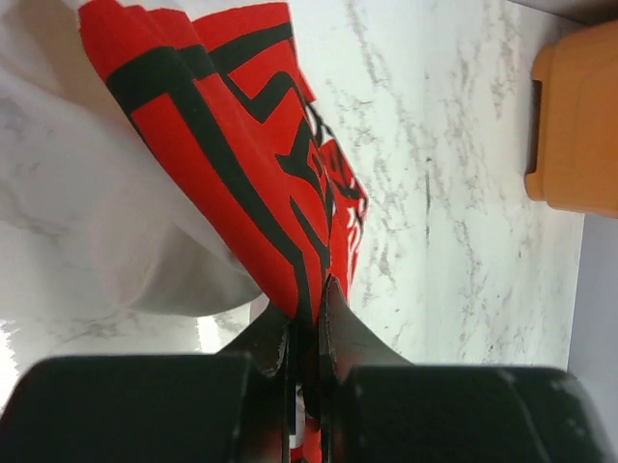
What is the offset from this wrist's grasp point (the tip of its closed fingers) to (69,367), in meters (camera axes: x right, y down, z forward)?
(-0.021, -0.006, -0.115)

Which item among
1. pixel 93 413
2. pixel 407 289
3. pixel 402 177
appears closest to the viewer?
pixel 93 413

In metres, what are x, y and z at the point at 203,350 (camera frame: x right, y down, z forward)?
(-0.081, 0.086, 0.276)

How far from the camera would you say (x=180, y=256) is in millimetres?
230

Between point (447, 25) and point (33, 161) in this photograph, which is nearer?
point (33, 161)

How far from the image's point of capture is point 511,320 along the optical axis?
0.61m

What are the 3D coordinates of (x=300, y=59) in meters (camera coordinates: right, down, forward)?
(-0.010, -0.132, 0.286)

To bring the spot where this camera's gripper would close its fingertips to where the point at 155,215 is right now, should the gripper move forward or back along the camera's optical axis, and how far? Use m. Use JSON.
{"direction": "forward", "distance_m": 0.075}

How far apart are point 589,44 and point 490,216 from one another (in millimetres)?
238

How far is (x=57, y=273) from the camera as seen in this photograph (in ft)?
0.69

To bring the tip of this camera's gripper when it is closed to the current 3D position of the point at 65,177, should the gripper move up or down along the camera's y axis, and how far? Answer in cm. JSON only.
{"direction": "up", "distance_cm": 4.9}

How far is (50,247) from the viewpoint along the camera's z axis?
0.679 ft

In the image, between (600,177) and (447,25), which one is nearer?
(447,25)

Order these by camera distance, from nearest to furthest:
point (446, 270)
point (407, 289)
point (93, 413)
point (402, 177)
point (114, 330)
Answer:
point (93, 413)
point (114, 330)
point (402, 177)
point (407, 289)
point (446, 270)

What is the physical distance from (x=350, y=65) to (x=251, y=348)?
294 mm

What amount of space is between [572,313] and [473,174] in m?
0.55

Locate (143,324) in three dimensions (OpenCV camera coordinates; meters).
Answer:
(-0.112, 0.060, 0.246)

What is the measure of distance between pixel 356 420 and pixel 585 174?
22.77 inches

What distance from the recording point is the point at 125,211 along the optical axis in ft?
0.73

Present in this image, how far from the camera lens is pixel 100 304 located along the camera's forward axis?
22.8 centimetres

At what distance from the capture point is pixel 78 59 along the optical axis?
0.20m

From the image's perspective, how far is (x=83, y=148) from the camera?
0.21m

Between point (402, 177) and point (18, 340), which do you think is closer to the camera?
point (18, 340)

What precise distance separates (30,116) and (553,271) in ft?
2.56

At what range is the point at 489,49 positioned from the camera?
1.449ft

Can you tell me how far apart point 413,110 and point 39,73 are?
305mm

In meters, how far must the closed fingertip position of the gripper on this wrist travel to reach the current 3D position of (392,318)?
0.28
